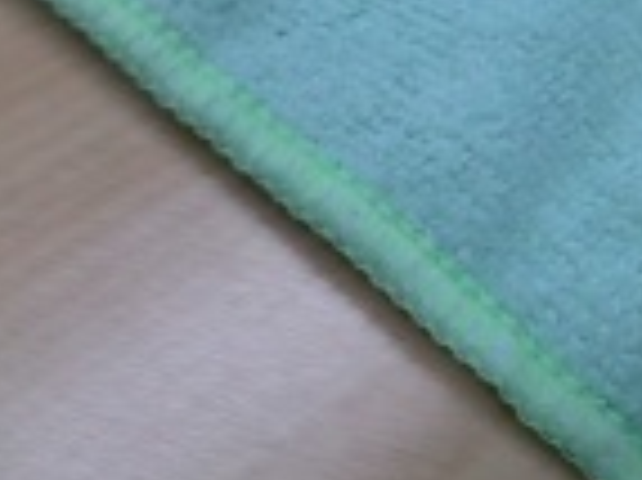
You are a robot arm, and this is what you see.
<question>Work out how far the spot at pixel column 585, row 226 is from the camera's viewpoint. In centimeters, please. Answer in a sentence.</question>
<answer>Looking through the camera, the spot at pixel column 585, row 226 is about 10.2 centimeters away.</answer>
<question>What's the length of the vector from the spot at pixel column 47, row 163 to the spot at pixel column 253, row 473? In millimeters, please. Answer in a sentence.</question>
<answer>The distance separating the spot at pixel column 47, row 163 and the spot at pixel column 253, row 473 is roughly 42 millimeters.</answer>
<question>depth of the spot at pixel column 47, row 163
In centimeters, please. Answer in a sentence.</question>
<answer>Seen from the camera, the spot at pixel column 47, row 163 lies at a depth of 10.9 centimeters.</answer>
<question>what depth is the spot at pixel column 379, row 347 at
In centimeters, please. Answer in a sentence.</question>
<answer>Along the camera's viewing axis, the spot at pixel column 379, row 347 is 10.4 centimeters out.</answer>
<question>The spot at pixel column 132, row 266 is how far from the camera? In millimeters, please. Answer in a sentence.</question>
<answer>Looking through the camera, the spot at pixel column 132, row 266 is about 105 millimeters away.</answer>
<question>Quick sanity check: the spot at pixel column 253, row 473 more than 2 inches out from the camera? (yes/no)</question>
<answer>yes</answer>
